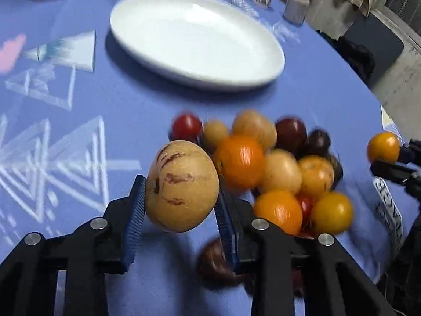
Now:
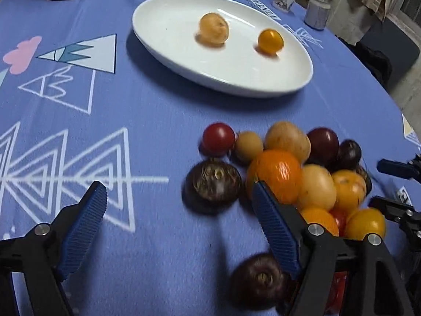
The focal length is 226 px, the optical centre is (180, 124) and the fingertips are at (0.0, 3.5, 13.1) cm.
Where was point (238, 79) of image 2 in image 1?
[208, 72]
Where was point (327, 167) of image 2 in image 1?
[295, 153]
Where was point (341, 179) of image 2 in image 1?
[307, 164]
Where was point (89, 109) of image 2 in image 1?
[69, 101]
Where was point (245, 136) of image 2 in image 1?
[211, 125]
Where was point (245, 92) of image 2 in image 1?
[216, 85]
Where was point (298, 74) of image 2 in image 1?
[269, 67]
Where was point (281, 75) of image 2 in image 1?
[252, 68]
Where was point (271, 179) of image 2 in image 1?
[232, 164]
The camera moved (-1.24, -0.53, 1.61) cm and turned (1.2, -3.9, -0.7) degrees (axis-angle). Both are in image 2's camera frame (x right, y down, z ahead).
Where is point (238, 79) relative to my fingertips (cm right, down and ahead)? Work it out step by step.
Same point in image 1: (208, 72)
Lens distortion: small
Without the rotation = (208, 72) rotated by (-1.2, 3.9, 0.7) degrees = (224, 77)
Shift in x = 224 - 238 = -14 px
Pixels from centre = 224 - 180 = 44 px
Depth = (focal length · move right - pixels from centre · move ahead) / shift = (226 · (-1.24) - 44 · 1.61) / (-14) = (-280.24 - 70.84) / (-14) = -351.08 / (-14) = 25.1 cm
Right of the camera ≈ 6.7 cm
Down from the camera ≈ -5.2 cm
Offset = (right, down, depth) - fingertips = (6.7, -5.2, 25.1) - (0.0, 3.5, 13.1) = (6.7, -8.7, 12.0) cm
Between the fingers? no
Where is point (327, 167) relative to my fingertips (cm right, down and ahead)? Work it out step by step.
Same point in image 1: (295, 153)
Lens distortion: too large to triangulate
Estimated depth ≈ 19.4 cm
Right of the camera ≈ 15.1 cm
Down from the camera ≈ 4.4 cm
Offset = (right, down, depth) - fingertips = (15.1, 4.4, 19.4) - (0.0, 3.5, 13.1) = (15.1, 0.9, 6.3) cm
Between the fingers? no
